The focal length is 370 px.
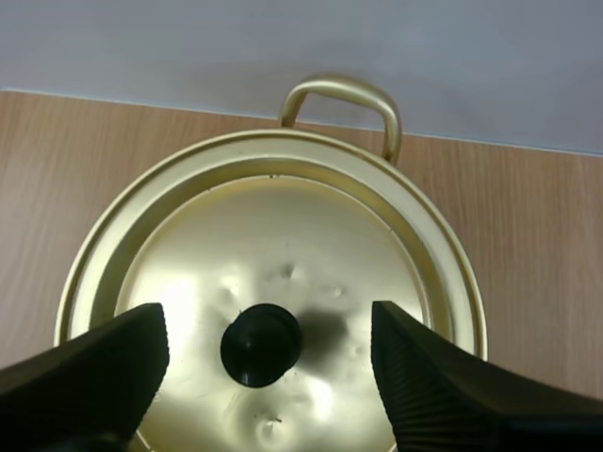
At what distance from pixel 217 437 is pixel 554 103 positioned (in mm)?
213

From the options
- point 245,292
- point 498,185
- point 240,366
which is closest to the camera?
point 240,366

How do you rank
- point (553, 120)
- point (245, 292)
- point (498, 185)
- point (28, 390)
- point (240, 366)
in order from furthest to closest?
point (498, 185) > point (553, 120) > point (245, 292) > point (240, 366) > point (28, 390)

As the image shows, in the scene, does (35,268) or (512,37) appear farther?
(35,268)

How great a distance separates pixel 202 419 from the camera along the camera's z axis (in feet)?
0.464

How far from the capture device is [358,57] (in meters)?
0.162

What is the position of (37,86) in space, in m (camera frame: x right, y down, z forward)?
(-0.177, -0.091, 0.237)

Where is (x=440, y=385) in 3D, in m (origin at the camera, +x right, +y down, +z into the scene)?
(0.025, 0.030, 0.068)

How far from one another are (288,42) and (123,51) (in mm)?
87

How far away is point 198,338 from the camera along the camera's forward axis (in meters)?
0.145

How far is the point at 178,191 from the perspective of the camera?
15.5 centimetres

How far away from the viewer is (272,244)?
152 mm

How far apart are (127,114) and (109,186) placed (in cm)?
5.1

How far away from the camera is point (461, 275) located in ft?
0.475

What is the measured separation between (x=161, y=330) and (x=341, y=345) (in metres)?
0.067

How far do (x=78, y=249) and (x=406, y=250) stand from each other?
0.666ft

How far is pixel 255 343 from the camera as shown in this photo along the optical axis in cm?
12.4

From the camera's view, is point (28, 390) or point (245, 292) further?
point (245, 292)

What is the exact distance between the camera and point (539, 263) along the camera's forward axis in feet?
0.711

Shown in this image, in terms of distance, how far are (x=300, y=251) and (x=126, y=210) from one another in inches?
2.95

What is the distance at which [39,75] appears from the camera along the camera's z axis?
0.724 feet

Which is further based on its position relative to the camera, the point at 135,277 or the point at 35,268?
the point at 35,268

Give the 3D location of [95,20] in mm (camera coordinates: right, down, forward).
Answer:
(-93, -90, 159)
